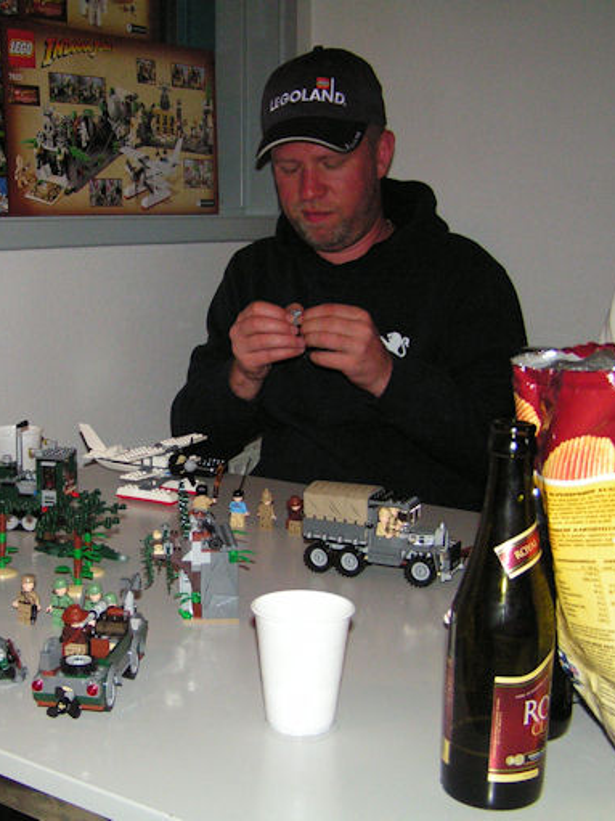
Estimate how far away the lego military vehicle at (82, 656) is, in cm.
91.9
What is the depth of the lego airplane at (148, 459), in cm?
149.1
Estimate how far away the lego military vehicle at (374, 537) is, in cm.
119.1
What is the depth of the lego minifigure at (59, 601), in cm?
104.5
